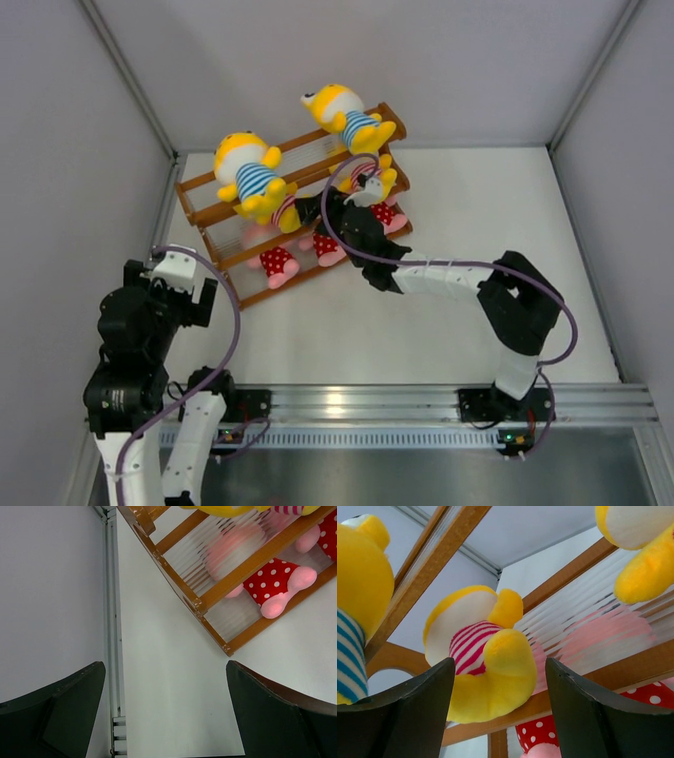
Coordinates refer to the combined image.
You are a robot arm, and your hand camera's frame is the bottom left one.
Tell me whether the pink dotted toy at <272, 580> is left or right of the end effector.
right
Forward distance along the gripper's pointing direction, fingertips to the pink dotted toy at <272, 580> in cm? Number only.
21.4
